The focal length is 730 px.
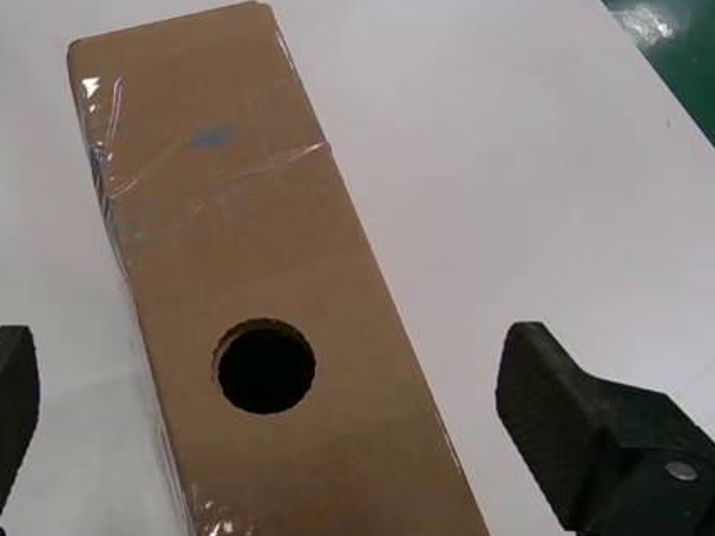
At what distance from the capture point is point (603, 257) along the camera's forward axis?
43.4 cm

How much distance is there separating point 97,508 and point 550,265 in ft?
0.90

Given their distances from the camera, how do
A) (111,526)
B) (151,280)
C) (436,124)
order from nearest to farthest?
1. (151,280)
2. (111,526)
3. (436,124)

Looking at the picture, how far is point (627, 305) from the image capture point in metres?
0.42

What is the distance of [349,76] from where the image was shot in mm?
464

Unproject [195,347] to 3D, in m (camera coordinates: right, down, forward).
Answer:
(-0.033, 0.016, 0.145)

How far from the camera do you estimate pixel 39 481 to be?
335 mm

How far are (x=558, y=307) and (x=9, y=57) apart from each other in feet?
1.18

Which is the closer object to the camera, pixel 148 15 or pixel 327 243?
pixel 327 243

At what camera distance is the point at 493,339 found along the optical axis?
404mm

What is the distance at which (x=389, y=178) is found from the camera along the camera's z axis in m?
0.44

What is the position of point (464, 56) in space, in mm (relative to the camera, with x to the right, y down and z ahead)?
(63, -131, 482)

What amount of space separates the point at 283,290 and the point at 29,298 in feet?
0.89

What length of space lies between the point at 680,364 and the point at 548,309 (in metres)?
0.07

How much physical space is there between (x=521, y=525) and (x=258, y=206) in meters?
0.27

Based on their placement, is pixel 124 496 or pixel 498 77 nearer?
pixel 124 496

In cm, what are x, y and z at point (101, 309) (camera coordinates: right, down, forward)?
(-13.8, 2.2, 37.6)

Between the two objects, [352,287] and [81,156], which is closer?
[352,287]

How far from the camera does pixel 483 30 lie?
0.49 meters

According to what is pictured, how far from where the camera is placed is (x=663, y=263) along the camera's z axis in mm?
437

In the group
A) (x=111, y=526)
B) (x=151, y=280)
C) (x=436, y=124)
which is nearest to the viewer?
(x=151, y=280)

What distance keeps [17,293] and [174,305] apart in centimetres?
26.8

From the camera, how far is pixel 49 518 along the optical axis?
1.078 feet
